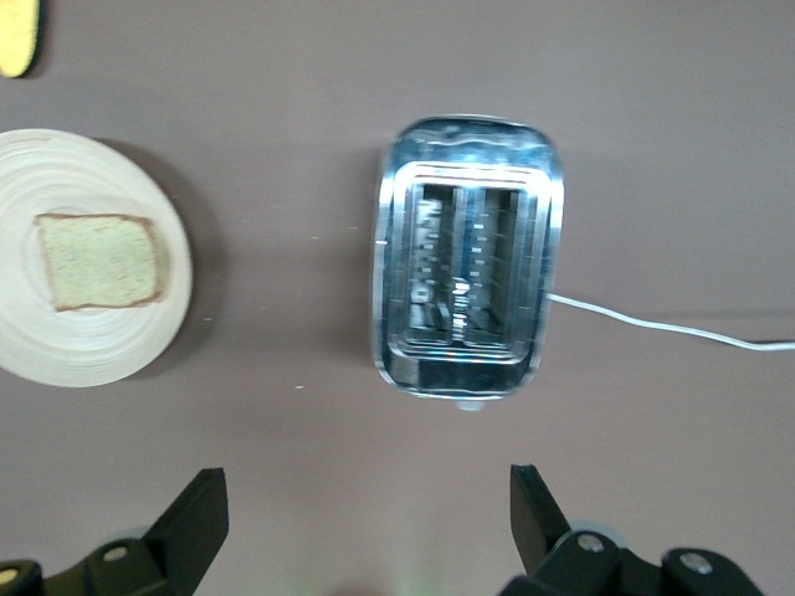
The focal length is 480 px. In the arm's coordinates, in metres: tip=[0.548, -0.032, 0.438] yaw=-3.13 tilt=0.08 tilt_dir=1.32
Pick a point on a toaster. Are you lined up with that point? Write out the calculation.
Toaster: at (466, 255)
Spot straight below the gripper: (391, 310)
Error right in the picture ≈ 0.066 m
Error up in the picture ≈ 0.046 m
Picture right, in the arm's axes = (cos(yaw), sin(yaw)) = (cos(-3.13), sin(-3.13)) = (-1.000, -0.012)
Picture up, in the arm's axes = (-sin(yaw), cos(yaw)) = (0.012, -1.000)
Move = error right × picture right + error up × picture up = 0.066 × (-1.000, -0.012) + 0.046 × (0.012, -1.000) = (-0.065, -0.047) m
Goal = tip + move = (0.548, -0.032) + (-0.065, -0.047) = (0.483, -0.079) m
Distance to move = √((-0.065)² + (-0.047)²) = 0.080 m
Lined up (within 0.02 m)? 0.080 ≥ 0.02, so no
